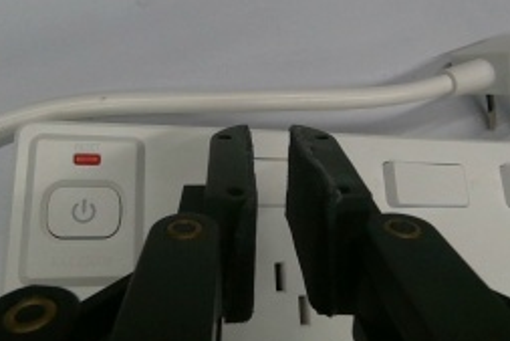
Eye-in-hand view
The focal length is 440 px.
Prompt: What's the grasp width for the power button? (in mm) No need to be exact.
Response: Around 18 millimeters.

